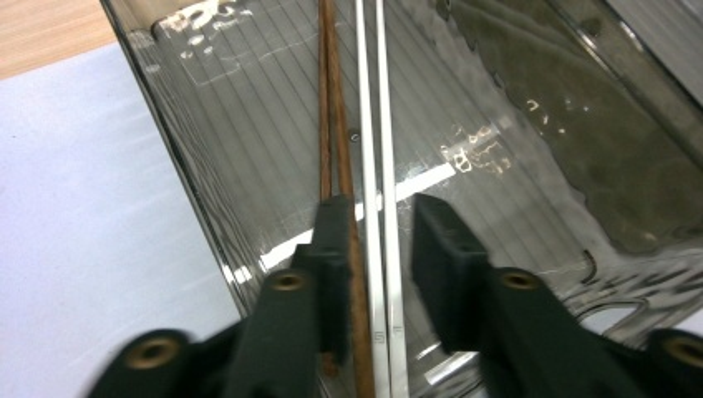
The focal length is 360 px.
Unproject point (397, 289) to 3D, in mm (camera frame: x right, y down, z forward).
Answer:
(22, 42, 170)

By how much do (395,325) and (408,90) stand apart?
0.132 m

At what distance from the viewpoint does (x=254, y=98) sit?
207 mm

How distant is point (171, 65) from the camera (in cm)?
21.2

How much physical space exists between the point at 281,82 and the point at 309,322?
0.179 meters

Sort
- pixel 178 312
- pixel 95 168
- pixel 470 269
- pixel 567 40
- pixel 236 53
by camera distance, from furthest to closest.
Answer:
pixel 236 53 > pixel 95 168 > pixel 178 312 > pixel 567 40 > pixel 470 269

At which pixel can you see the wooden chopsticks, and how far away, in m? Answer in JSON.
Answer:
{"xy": [340, 125], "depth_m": 0.200}

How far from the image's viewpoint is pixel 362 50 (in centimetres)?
21.8

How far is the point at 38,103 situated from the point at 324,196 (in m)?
0.174

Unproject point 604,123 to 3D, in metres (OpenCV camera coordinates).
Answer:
(0.104, -0.031, 0.147)

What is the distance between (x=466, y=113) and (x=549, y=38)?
61 mm

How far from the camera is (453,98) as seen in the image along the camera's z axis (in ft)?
0.694

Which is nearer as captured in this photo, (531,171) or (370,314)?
(370,314)

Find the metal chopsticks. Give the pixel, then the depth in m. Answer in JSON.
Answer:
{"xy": [368, 150], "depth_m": 0.194}

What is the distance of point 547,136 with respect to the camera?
177 millimetres

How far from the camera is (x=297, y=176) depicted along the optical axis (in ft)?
0.635

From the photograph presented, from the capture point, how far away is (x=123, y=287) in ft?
0.575

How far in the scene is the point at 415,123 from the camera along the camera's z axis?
20.6 cm

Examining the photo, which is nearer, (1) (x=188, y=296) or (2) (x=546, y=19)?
(2) (x=546, y=19)
